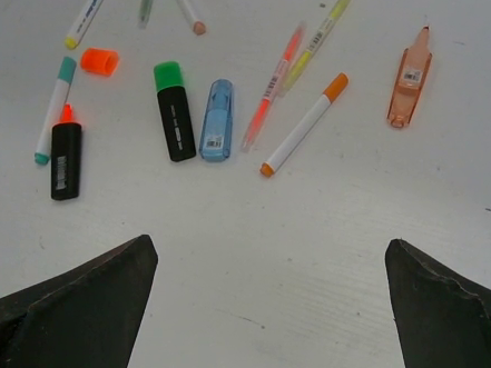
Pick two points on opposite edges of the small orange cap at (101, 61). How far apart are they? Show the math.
True size ≈ 3.5 cm
Edge pixels: (82, 57), (116, 65)
Size in pixels = √((116 - 82)² + (65 - 57)²) = 35 px
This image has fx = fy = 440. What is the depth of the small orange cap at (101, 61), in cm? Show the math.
Depth = focal length × true size / size in pixels = 440 × 3.5 / 35 = 44.0 cm
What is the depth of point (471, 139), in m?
0.374
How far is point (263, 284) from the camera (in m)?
0.344
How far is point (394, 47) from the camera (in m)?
0.421
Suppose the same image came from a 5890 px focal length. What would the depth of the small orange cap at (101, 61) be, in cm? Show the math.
Depth = focal length × true size / size in pixels = 5890 × 3.5 / 35 = 589.0 cm
